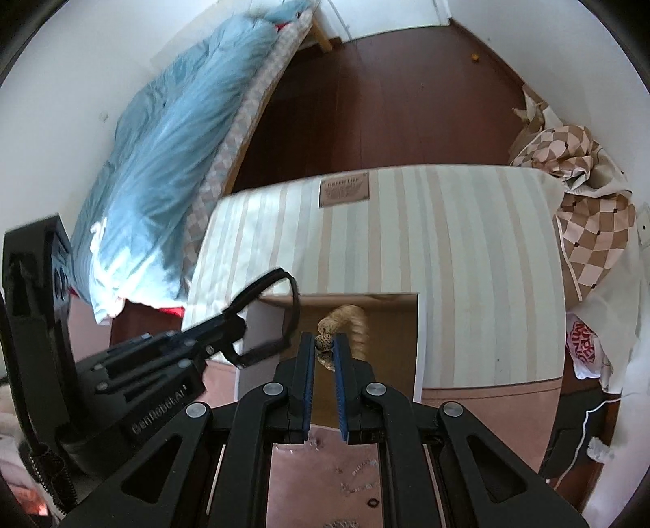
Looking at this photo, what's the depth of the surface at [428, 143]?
81.7 cm

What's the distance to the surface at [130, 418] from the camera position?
6.7 cm

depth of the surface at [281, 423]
6.6 cm

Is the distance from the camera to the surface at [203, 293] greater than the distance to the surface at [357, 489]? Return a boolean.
True

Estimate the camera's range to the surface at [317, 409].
24.5 cm

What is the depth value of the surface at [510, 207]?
23.1 cm

